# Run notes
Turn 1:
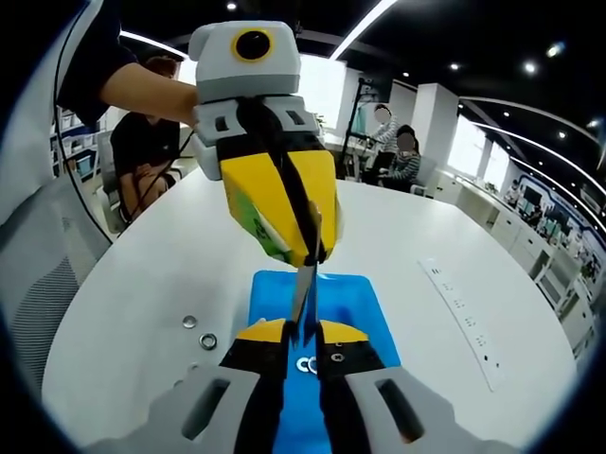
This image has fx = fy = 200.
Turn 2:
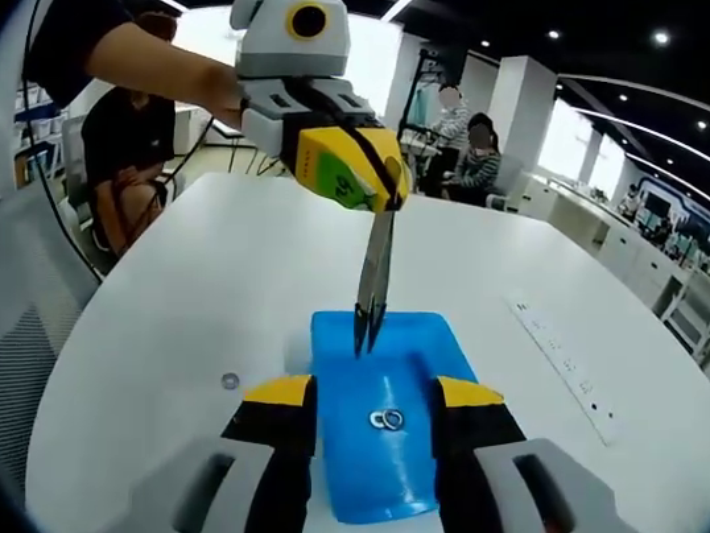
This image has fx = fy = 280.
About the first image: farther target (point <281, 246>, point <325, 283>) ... point <325, 283>
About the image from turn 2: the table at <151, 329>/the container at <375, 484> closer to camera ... the container
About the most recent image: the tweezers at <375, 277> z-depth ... 127 mm
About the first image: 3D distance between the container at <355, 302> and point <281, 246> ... 174 mm
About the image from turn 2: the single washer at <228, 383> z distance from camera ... 204 mm
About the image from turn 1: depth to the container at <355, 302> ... 208 mm
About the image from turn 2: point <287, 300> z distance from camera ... 307 mm
